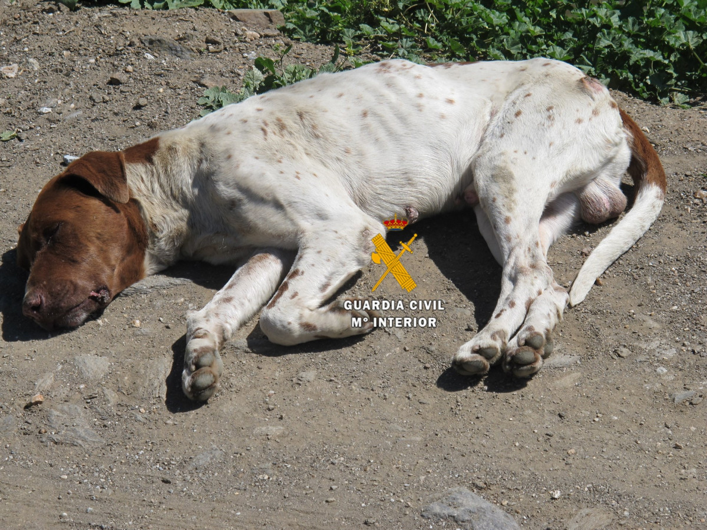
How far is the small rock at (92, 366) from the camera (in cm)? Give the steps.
Opposite edges: (74, 361), (109, 365)
Physical size ~ 21.0 cm
Size in the image = sqrt((109 - 74)**2 + (365 - 361)**2) = 35 px
Focal length ~ 710 px
Depth = focal length * physical size / size in the image = 710 * 21.0 / 35 = 426.0 cm
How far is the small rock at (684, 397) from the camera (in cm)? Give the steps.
Opposite edges: (672, 398), (695, 392)
Physical size ~ 12.6 cm
Size in the image = sqrt((695 - 672)**2 + (398 - 392)**2) = 24 px
Depth = focal length * physical size / size in the image = 710 * 12.6 / 24 = 372.8 cm
